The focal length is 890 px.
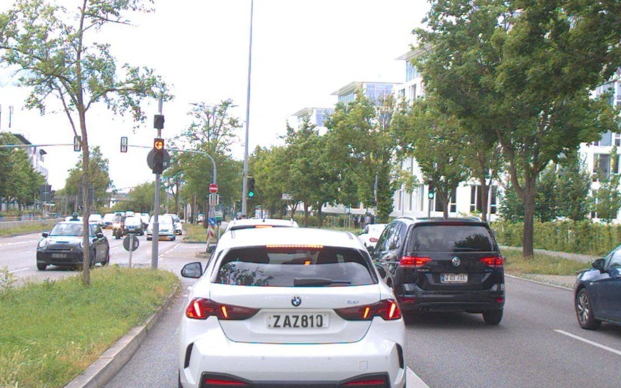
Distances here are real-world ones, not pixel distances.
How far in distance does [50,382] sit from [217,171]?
57559mm

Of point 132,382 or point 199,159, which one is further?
point 199,159

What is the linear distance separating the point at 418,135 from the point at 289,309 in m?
33.5

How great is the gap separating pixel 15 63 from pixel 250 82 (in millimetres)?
24979

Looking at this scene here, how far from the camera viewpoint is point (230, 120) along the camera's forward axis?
255 feet

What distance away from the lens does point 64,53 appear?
50.5ft

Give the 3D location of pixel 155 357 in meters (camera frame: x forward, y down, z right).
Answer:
(10.09, 1.78, -1.77)

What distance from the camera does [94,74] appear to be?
14.2m

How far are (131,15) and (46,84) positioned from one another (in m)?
2.13

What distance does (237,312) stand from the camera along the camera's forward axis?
6433 millimetres

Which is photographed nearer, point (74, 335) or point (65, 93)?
point (74, 335)

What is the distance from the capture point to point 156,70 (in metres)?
16.0

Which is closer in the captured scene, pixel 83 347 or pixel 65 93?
pixel 83 347

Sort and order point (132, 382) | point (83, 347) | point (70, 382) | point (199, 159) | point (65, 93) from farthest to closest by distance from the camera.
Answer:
1. point (199, 159)
2. point (65, 93)
3. point (83, 347)
4. point (132, 382)
5. point (70, 382)

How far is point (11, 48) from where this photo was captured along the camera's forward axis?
16.2m

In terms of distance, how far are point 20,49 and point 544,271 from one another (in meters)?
17.8

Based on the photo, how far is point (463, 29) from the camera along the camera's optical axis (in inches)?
1267

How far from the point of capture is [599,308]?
13216mm

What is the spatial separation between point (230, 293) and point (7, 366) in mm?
2091

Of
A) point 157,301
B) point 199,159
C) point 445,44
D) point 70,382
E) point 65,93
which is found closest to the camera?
point 70,382

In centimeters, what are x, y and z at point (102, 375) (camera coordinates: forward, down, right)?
(806, 158, -191)

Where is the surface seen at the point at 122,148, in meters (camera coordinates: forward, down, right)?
(57.86, -2.82, -12.30)

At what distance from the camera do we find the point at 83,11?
15.7 meters
